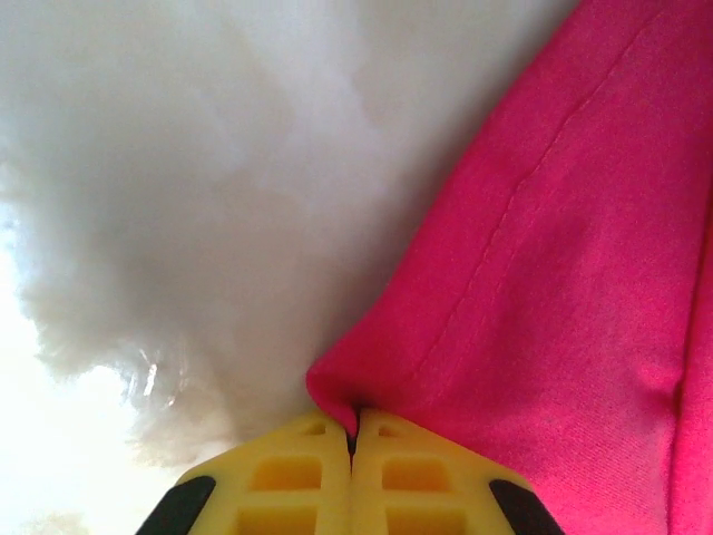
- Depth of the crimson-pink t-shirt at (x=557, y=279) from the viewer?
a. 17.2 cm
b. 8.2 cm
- b
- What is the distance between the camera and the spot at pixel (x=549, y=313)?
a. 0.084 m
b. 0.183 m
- a
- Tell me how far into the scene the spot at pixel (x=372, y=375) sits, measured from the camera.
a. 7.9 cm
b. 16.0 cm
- a
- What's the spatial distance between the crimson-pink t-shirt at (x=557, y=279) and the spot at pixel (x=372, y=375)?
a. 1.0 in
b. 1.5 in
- b
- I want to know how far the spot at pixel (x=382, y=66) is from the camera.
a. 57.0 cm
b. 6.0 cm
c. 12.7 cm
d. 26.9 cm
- b
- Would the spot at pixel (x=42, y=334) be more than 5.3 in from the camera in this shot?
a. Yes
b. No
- b
